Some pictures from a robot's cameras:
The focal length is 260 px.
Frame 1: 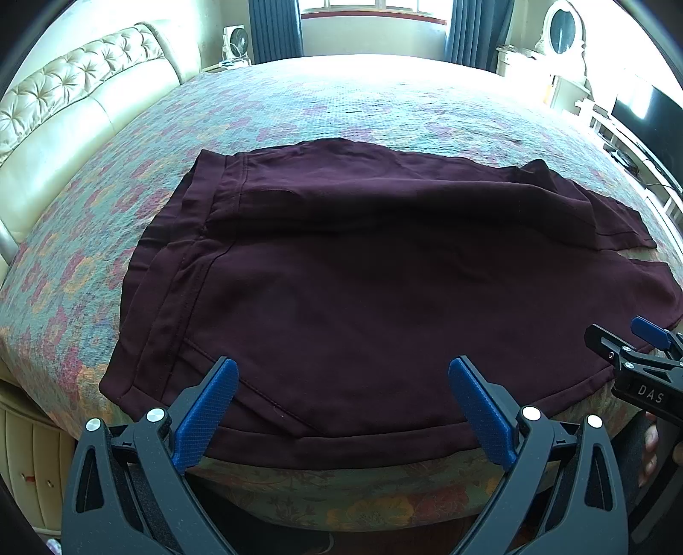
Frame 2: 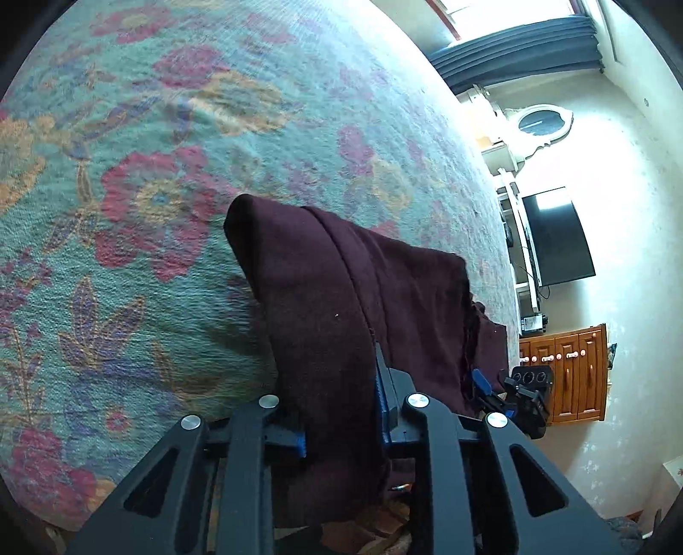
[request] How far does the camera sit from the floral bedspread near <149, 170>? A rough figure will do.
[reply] 3 in
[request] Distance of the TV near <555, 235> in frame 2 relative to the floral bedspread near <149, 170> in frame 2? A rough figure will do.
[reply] 93 in
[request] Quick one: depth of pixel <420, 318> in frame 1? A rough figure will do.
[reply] 6 in
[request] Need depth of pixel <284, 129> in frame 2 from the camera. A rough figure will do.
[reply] 6 in
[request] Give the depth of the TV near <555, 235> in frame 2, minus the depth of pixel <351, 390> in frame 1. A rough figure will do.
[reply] 57 in
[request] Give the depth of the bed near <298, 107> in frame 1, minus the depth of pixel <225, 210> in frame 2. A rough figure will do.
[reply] 11 in
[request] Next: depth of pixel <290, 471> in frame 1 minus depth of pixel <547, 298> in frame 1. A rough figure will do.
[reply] -2 in
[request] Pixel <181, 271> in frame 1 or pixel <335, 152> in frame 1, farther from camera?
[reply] pixel <335, 152> in frame 1
